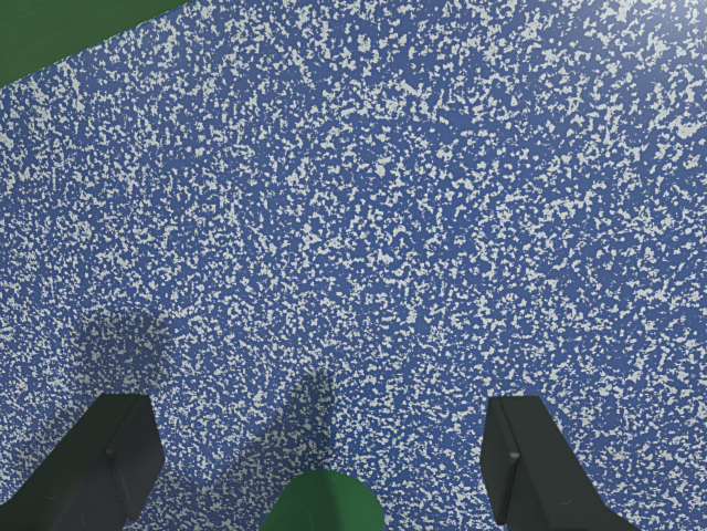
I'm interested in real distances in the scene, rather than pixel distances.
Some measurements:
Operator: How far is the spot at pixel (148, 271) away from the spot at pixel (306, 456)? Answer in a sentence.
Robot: The distance of the spot at pixel (148, 271) from the spot at pixel (306, 456) is about 12.8 cm.
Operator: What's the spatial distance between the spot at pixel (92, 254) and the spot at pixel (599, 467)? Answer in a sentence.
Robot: The straight-line distance between the spot at pixel (92, 254) and the spot at pixel (599, 467) is 27.2 cm.
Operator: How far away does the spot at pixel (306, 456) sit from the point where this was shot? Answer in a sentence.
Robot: The spot at pixel (306, 456) sits 24.7 cm from the camera.
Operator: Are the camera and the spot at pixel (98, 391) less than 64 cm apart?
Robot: Yes
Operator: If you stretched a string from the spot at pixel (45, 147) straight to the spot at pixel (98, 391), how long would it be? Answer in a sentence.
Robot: The real-world distance between the spot at pixel (45, 147) and the spot at pixel (98, 391) is approximately 13.3 cm.
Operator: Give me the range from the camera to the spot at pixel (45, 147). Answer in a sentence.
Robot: The z-distance from the camera to the spot at pixel (45, 147) is 22.2 cm.
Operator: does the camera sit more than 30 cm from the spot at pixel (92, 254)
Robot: No
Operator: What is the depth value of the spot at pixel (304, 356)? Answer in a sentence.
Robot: In this image, the depth of the spot at pixel (304, 356) is roughly 23.0 cm.
